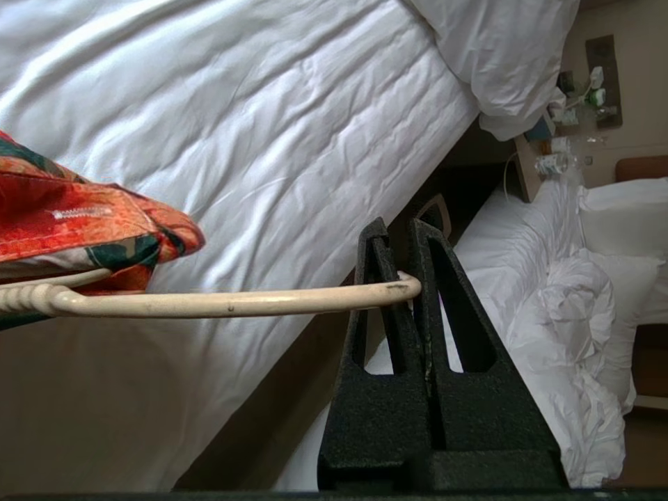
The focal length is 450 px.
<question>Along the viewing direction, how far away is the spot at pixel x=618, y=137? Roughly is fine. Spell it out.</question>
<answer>One hundred sixty-six centimetres</answer>
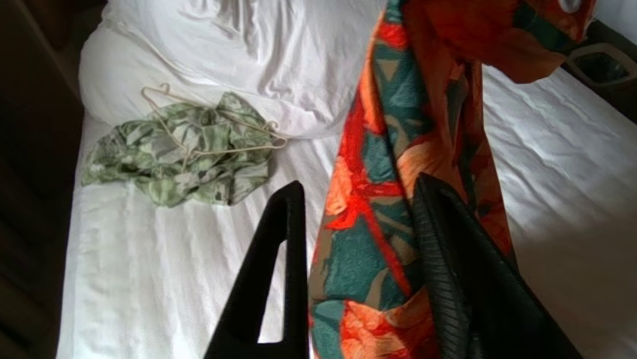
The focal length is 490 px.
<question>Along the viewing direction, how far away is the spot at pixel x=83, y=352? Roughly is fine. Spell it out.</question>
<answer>Eighty-two centimetres</answer>
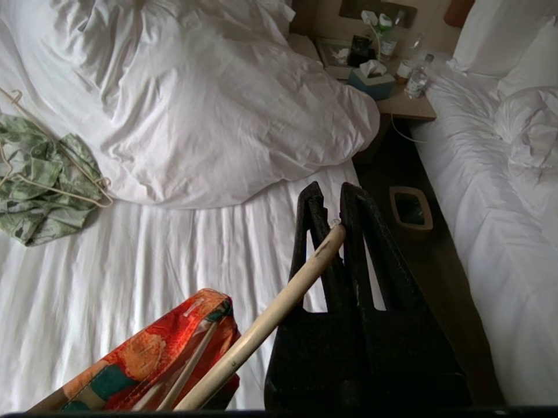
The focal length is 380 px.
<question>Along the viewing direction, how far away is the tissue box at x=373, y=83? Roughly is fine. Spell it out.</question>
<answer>One hundred forty-four centimetres</answer>
